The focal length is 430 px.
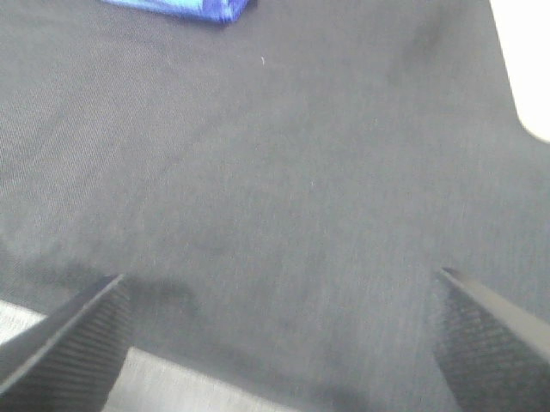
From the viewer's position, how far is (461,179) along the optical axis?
0.386 m

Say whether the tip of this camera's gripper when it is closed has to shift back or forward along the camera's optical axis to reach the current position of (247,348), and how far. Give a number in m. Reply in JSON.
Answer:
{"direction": "forward", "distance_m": 0.205}

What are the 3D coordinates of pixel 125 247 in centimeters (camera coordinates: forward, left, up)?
(36.6, 12.7, -4.8)

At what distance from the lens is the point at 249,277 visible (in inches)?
13.80

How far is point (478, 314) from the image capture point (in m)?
0.093

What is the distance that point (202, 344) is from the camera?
328 millimetres

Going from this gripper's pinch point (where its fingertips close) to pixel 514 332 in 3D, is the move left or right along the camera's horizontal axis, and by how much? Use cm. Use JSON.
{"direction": "right", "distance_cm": 4.5}

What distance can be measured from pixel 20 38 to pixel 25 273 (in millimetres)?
281

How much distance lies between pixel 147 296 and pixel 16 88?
27.3 centimetres

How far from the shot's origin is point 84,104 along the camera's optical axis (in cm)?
43.8

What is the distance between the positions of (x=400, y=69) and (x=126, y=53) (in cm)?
29.2

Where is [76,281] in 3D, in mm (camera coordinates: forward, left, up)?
(353, 162, -74)

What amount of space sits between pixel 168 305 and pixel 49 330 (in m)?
0.266

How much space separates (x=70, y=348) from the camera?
8.7cm

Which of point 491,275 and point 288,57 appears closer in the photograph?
point 491,275

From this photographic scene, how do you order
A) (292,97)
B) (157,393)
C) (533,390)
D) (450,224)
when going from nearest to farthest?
(533,390)
(157,393)
(450,224)
(292,97)

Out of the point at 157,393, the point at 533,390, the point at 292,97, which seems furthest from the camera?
the point at 292,97

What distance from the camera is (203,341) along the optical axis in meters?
0.329

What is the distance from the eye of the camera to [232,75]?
17.77 inches

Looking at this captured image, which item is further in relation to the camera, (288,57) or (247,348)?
(288,57)

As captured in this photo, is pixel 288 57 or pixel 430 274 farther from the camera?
pixel 288 57

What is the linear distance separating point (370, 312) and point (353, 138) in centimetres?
16.3

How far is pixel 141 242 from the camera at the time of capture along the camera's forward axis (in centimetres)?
36.7

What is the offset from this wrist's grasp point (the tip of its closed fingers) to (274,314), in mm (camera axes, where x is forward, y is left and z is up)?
(216, 1, -65)

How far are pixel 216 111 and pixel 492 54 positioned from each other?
294mm

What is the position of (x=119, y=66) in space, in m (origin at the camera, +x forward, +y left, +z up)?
(0.460, 0.165, 0.133)

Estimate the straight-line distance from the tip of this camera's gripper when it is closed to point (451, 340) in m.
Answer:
0.046
